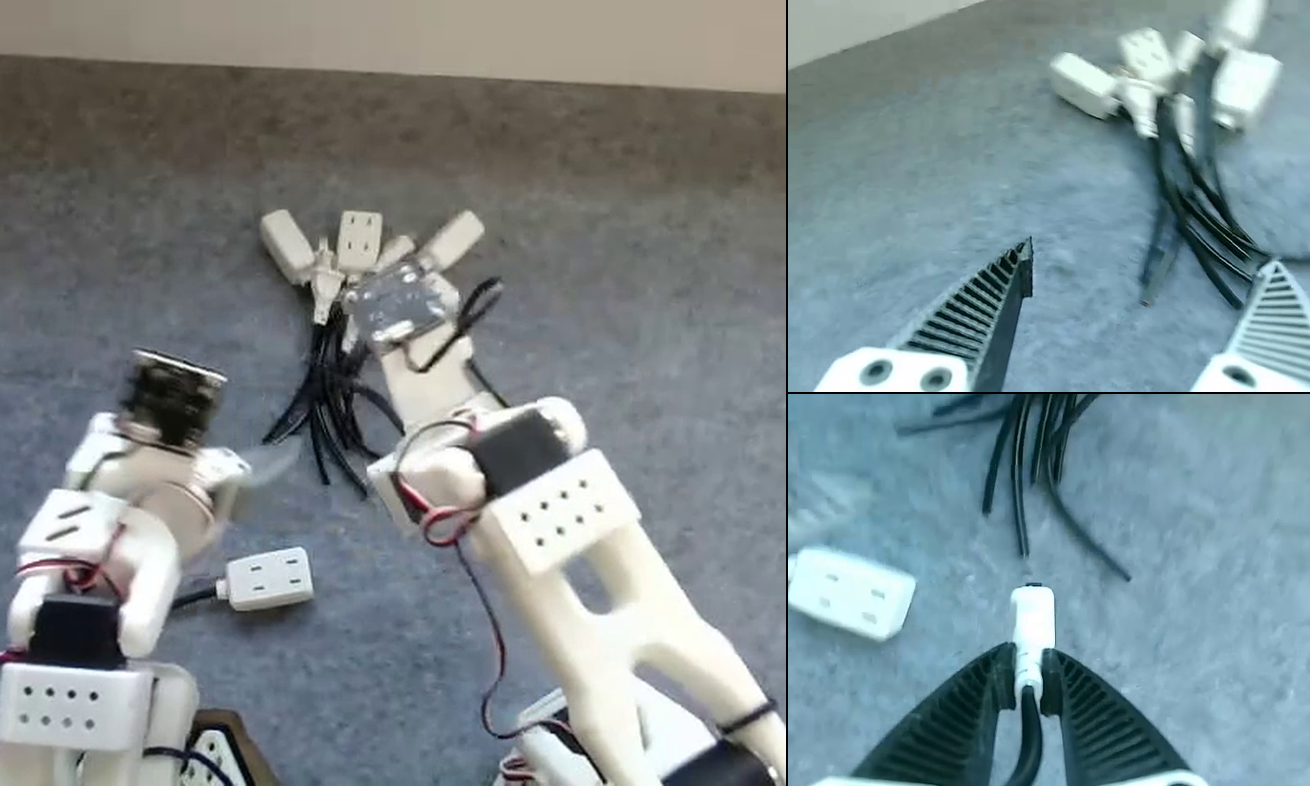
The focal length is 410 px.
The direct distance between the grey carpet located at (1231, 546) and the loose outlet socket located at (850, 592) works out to 17.8cm.
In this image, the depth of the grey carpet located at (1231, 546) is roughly 19.9cm.
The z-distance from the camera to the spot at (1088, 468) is 19.6cm.
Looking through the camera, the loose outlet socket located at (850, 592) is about 18.6cm away.
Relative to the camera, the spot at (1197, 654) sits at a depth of 20.5cm.
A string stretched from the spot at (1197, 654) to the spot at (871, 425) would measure 19.0cm.
